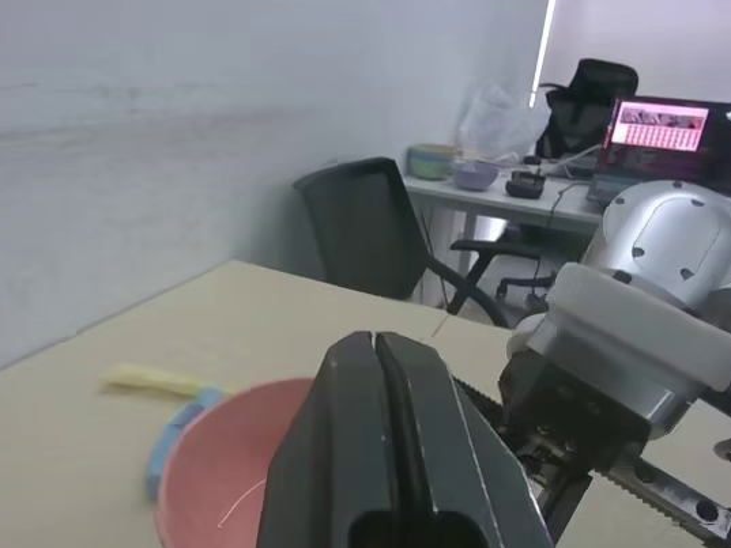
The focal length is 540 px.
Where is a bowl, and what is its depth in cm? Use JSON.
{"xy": [471, 173], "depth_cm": 125.0}
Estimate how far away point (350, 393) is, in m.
0.072
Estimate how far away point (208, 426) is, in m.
0.250
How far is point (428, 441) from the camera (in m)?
0.065
